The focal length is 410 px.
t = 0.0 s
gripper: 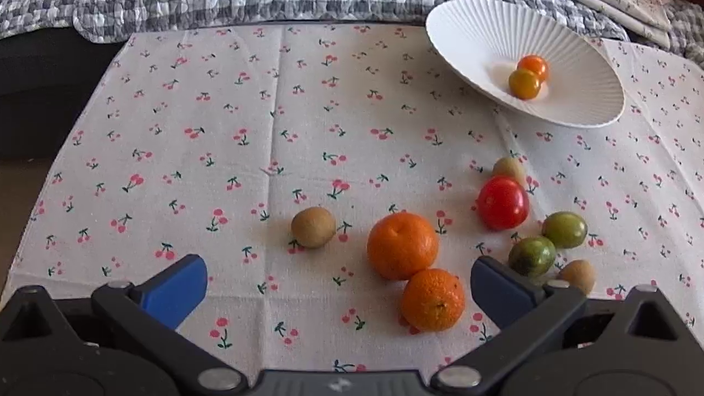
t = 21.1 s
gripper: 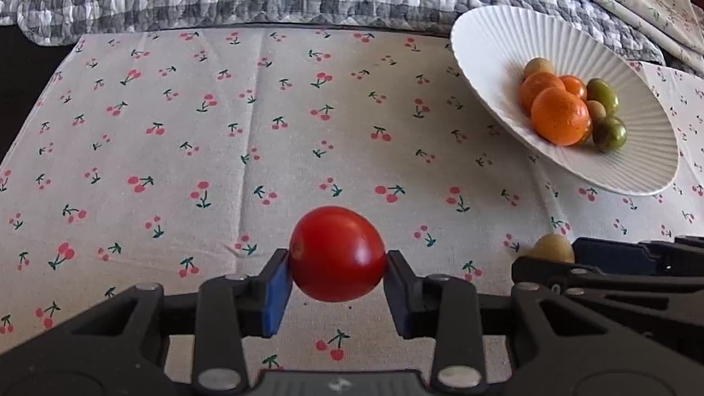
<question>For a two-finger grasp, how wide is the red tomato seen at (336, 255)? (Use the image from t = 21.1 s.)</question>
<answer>34 mm.</answer>
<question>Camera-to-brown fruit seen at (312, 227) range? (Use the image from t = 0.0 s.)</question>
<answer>249 mm.</answer>
